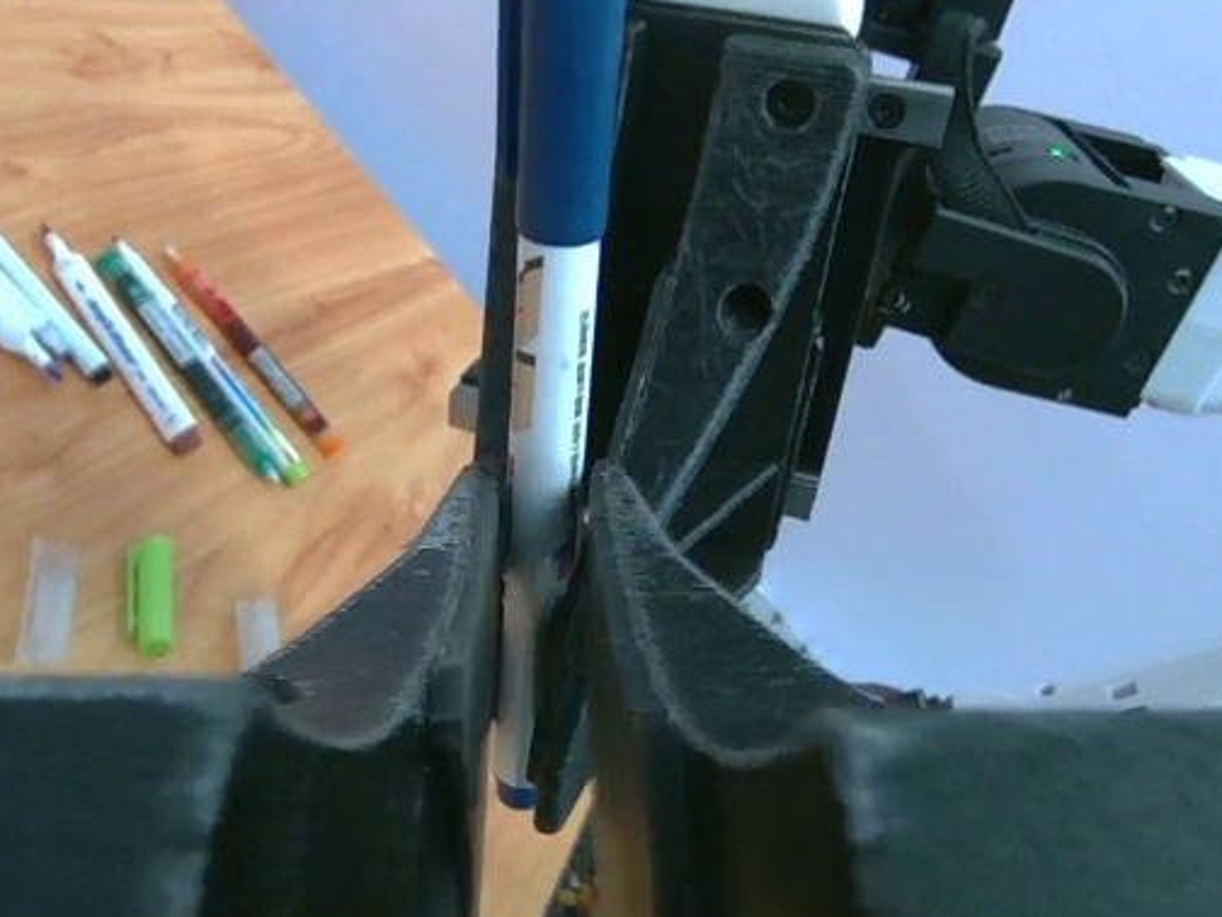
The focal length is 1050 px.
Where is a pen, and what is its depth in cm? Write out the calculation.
Pixel: (86, 287)
Edges: (42, 227), (193, 449)
Size in pixels = sqrt((193 - 42)^2 + (449 - 227)^2) = 268 px
Physical size: about 11.1 cm
Distance = focal length * physical size / size in pixels = 1050 * 11.1 / 268 = 43.5 cm
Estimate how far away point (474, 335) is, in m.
0.65
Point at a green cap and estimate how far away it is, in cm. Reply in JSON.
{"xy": [149, 564], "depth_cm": 35.8}
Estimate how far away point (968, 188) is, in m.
0.24
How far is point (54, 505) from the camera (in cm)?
35.3
